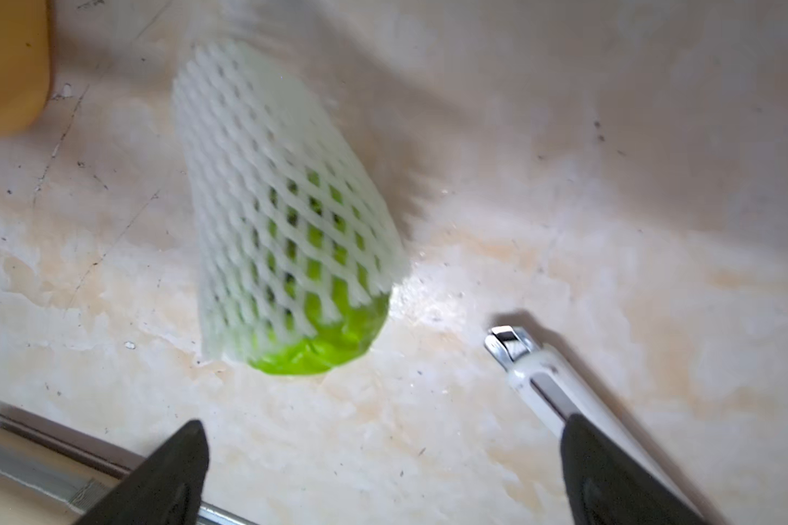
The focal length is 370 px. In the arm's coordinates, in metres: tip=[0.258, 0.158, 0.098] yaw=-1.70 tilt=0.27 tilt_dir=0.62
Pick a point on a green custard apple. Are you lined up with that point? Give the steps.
Green custard apple: at (326, 352)
Going straight down, the gripper lands at: (414, 294)
Offset right in the picture ≈ -0.024 m
Offset up in the picture ≈ 0.006 m (measured in the arm's xy plane; from this camera angle, the point appears below the landing spot)
Picture right, in the arm's axes = (cos(yaw), sin(yaw)) = (cos(-1.70), sin(-1.70)) = (-0.129, -0.992)
Picture up, in the arm's axes = (-sin(yaw), cos(yaw)) = (0.992, -0.129)
Move = offset right × picture right + offset up × picture up = -0.024 × (-0.129, -0.992) + 0.006 × (0.992, -0.129) = (0.009, 0.023) m
Target = tip + move = (0.258, 0.158) + (0.009, 0.023) = (0.267, 0.181) m
Distance to move = √(0.009² + 0.023²) = 0.025 m
Lined up (within 0.02 m)? 0.025 ≥ 0.02, so no
